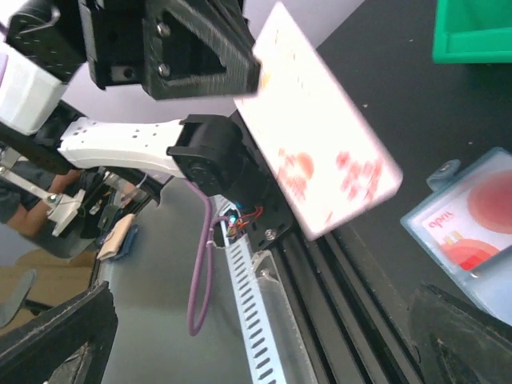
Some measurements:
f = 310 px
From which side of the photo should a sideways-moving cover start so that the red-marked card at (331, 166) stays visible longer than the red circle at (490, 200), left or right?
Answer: right
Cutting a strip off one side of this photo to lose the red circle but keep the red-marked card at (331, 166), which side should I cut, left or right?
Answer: right
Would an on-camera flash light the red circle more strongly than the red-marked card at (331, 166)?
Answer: no
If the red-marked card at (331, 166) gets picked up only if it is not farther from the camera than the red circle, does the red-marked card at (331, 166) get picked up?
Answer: yes
